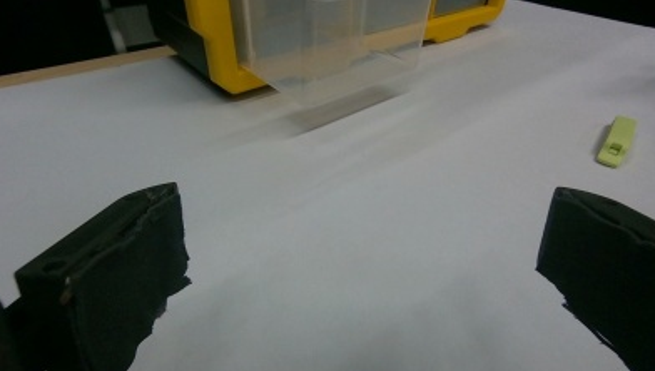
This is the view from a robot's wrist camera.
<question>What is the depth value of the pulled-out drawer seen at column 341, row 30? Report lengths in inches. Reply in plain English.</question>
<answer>Measured from the camera, the pulled-out drawer seen at column 341, row 30 is 8.8in away.</answer>
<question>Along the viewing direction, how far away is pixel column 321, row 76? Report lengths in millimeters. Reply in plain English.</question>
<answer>From the viewpoint of this photo, pixel column 321, row 76 is 232mm away.</answer>
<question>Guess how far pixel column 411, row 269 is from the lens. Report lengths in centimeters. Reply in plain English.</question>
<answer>The camera sees pixel column 411, row 269 at a depth of 16.7cm.</answer>
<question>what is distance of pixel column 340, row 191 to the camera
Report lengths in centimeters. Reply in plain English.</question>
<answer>In camera coordinates, pixel column 340, row 191 has a depth of 21.0cm.</answer>
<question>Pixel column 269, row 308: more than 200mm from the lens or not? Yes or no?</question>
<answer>No.</answer>
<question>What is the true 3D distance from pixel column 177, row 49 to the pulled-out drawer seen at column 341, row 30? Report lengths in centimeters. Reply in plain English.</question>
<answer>A string stretched from pixel column 177, row 49 to the pulled-out drawer seen at column 341, row 30 would measure 17.9cm.</answer>
